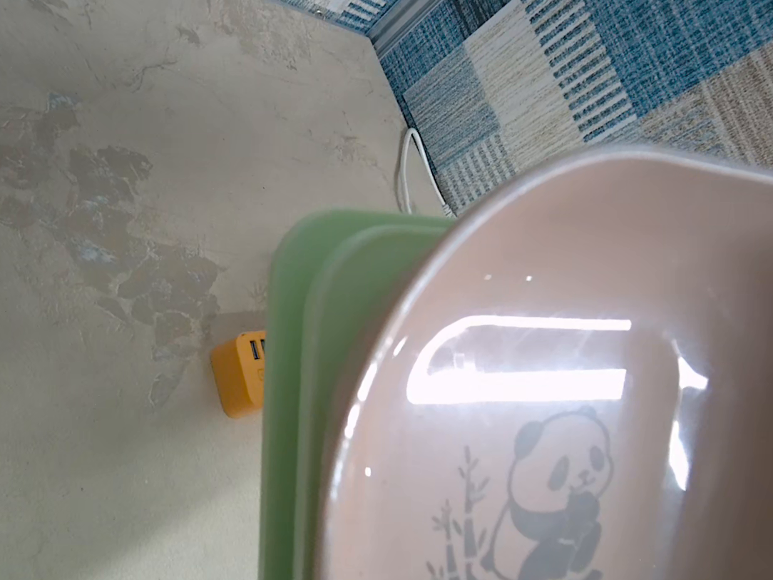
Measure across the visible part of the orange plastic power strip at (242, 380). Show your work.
True size: about 4.8 cm
Endpoints: (236, 337), (248, 413)
Size in pixels = sqrt((248 - 236)^2 + (413 - 337)^2) = 77 px
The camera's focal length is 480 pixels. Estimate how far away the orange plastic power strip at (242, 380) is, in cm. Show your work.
Depth = focal length * true size / size in pixels = 480 * 4.8 / 77 = 29.9 cm
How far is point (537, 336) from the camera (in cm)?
11.9
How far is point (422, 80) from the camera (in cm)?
74.4
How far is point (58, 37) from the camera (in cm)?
32.7
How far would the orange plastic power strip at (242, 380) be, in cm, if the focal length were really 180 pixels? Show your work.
Depth = focal length * true size / size in pixels = 180 * 4.8 / 77 = 11.2 cm
